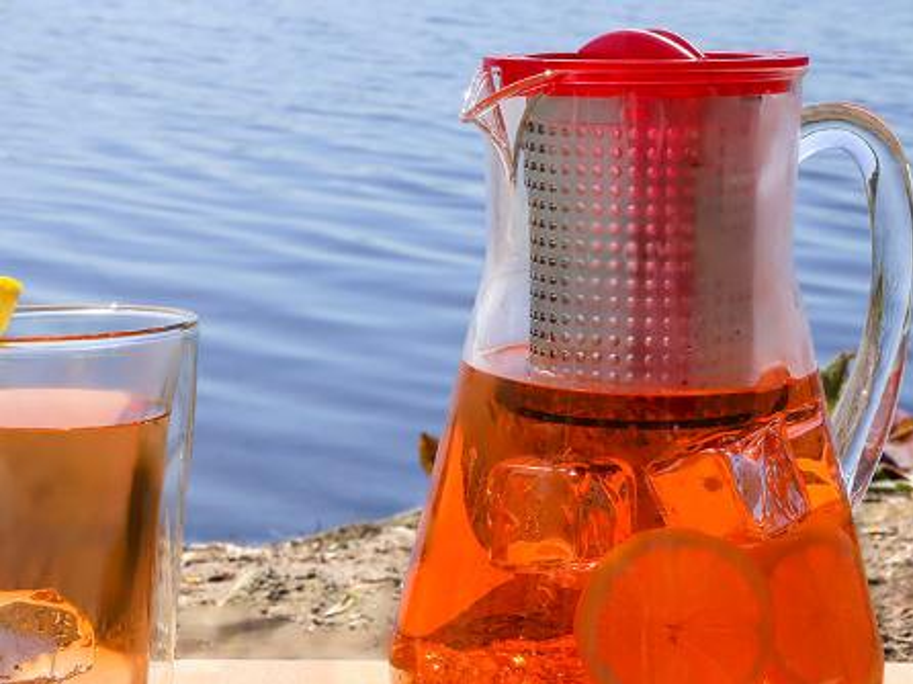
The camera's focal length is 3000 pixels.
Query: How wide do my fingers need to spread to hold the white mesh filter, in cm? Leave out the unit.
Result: 6.8
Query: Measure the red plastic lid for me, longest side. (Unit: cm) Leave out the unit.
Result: 9.9
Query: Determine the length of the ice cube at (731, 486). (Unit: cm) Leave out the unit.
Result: 4.7
